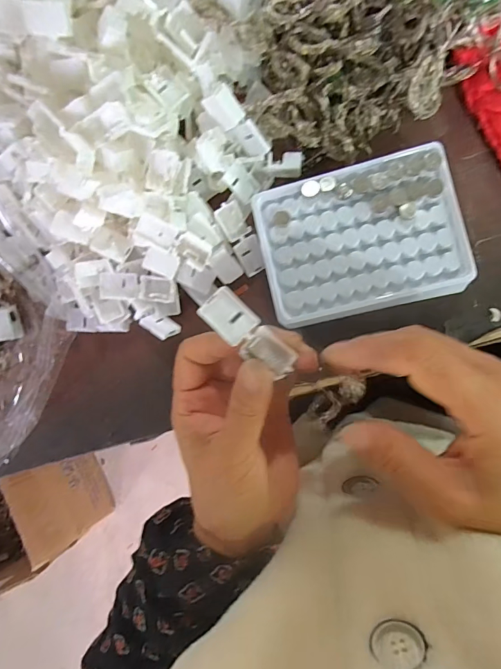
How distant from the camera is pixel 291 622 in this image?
0.666 feet

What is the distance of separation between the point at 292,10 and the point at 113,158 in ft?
0.496

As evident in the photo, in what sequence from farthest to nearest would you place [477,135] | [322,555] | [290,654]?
[477,135] → [322,555] → [290,654]

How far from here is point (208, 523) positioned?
239 mm

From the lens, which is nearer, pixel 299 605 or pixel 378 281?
pixel 299 605

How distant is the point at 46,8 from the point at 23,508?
2.821 ft

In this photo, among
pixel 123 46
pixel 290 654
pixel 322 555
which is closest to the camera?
pixel 290 654

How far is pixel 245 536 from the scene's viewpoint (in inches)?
9.33

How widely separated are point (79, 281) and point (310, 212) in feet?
0.576

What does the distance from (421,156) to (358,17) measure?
102 millimetres

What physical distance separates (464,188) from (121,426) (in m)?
0.321

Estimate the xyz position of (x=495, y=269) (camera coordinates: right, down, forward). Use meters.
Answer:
(0.174, -0.046, 0.292)

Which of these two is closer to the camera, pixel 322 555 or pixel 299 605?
pixel 299 605

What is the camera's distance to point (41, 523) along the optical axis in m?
0.851

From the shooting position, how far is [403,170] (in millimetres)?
274

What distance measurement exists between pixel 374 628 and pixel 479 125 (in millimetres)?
322

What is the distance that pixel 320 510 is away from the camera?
0.266 meters

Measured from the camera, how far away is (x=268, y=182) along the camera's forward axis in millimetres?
316

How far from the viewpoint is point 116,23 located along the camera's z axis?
0.257m

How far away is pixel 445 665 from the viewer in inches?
6.67

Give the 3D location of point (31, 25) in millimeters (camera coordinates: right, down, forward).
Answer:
(-136, -191, 254)

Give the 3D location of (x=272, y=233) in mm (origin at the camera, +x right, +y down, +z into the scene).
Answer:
(15, -71, 289)

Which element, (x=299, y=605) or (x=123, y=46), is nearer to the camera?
(x=299, y=605)
